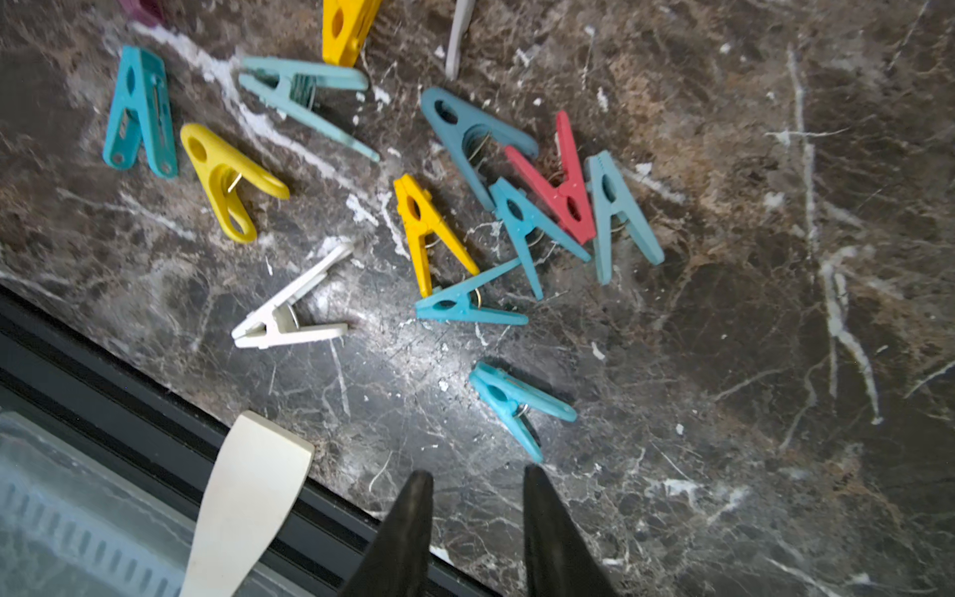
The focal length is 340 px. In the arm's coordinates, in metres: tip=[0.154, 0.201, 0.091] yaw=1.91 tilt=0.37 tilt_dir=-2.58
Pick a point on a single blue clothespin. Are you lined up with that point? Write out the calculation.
Single blue clothespin: pixel (519, 406)
Going straight down, the gripper lands at: (490, 389)
Error right in the picture ≈ 0.015 m
Error up in the picture ≈ -0.012 m
Picture right, in the arm's axes = (cos(yaw), sin(yaw)) = (cos(1.91), sin(1.91)) = (-0.333, 0.943)
Picture up, in the arm's axes = (-sin(yaw), cos(yaw)) = (-0.943, -0.333)
Move = error right * picture right + error up * picture up = 0.015 * (-0.333, 0.943) + (-0.012) * (-0.943, -0.333) = (0.006, 0.018) m
New position = tip + move = (0.154, 0.201) + (0.006, 0.018) = (0.160, 0.219) m
Distance to move = sqrt(0.006^2 + 0.018^2) = 0.019 m
Lined up (within 0.02 m)? 0.019 < 0.02, so yes
